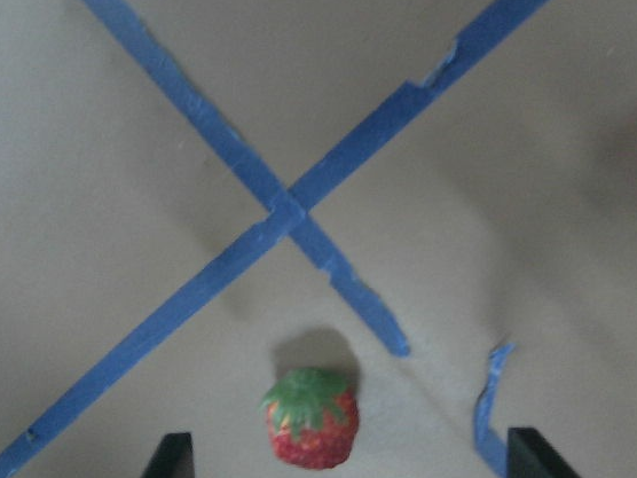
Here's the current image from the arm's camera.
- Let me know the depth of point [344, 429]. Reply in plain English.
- It's 15.8cm away.
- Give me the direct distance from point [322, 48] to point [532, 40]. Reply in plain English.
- Somewhere around 5.8cm.
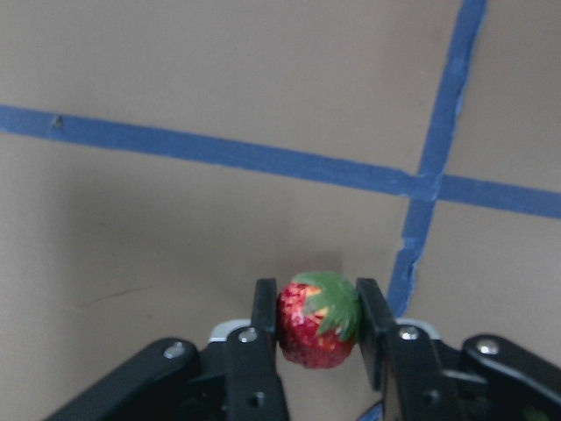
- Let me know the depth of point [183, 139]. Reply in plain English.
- It's 14.7cm away.
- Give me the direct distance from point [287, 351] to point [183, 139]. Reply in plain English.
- Somewhere around 8.1cm.
